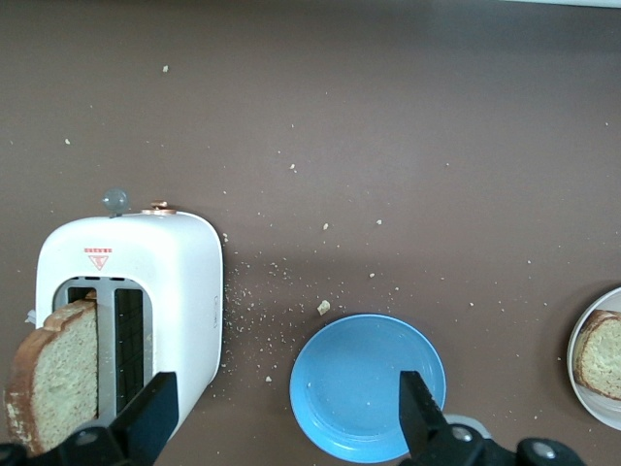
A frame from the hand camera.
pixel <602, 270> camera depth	48cm
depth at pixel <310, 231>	48cm
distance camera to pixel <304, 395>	49cm
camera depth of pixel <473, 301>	49cm
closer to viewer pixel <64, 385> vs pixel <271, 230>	pixel <64, 385>
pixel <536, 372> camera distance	50cm
